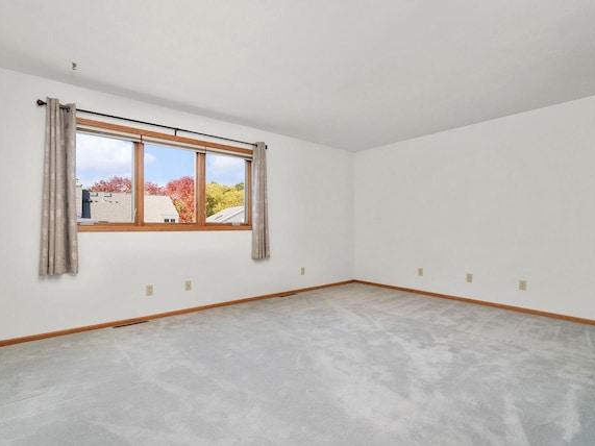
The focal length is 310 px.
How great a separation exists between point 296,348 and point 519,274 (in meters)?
2.97

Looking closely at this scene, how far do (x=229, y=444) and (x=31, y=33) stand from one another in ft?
9.61

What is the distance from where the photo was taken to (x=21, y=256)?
275cm

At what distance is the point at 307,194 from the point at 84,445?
13.3 feet

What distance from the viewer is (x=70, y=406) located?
1768 mm

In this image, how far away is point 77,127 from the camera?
3.03 metres

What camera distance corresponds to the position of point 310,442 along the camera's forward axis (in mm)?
1482

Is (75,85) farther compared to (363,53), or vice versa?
(75,85)

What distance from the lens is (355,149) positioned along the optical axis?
557 centimetres

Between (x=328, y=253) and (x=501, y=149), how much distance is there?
2.87 m

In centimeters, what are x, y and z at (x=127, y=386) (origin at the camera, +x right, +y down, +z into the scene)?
(-109, 104, 201)

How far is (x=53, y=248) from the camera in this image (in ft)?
9.30

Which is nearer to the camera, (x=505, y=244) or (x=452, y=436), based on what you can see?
(x=452, y=436)

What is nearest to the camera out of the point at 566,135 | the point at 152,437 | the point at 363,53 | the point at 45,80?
the point at 152,437

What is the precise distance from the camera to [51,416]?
1684 millimetres

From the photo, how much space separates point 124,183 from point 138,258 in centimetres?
82

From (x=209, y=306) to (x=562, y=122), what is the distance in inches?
181

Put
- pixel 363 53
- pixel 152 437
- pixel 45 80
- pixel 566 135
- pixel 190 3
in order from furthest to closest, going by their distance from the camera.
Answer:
pixel 566 135
pixel 45 80
pixel 363 53
pixel 190 3
pixel 152 437

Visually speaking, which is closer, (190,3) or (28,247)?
(190,3)

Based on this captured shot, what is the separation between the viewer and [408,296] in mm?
4560

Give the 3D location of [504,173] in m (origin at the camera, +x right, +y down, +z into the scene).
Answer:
(2.59, -0.62, 3.91)

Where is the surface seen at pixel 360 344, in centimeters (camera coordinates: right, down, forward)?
(54, 105, 270)

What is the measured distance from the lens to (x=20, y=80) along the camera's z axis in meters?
2.77
